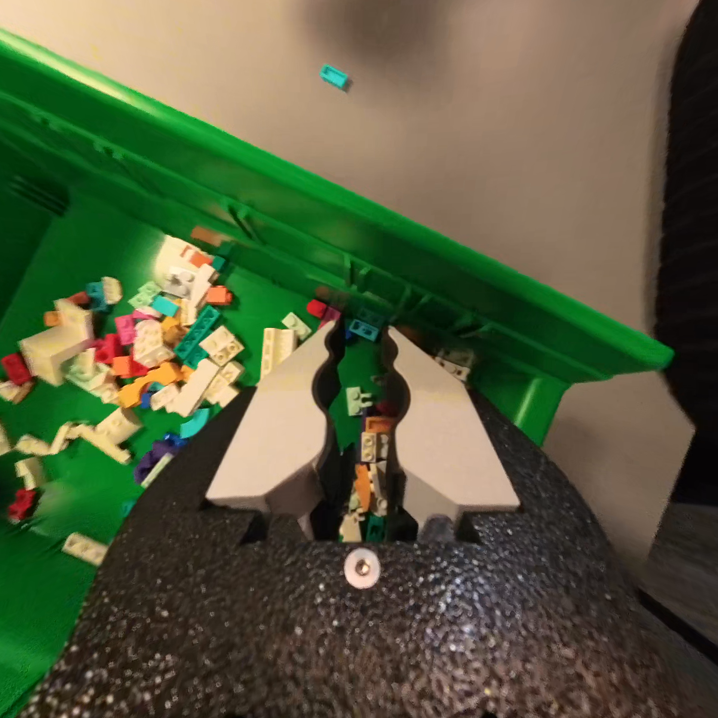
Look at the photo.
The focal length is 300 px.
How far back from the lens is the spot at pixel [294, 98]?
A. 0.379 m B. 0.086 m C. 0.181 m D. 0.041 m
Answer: C
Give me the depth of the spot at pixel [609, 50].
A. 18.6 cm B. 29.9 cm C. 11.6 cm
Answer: A
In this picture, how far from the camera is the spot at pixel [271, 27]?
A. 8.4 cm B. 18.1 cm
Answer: B
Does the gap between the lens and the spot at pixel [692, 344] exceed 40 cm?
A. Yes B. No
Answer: B
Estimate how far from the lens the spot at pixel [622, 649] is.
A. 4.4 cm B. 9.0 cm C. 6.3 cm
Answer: A
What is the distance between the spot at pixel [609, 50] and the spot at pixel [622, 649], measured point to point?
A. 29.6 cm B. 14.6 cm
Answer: A
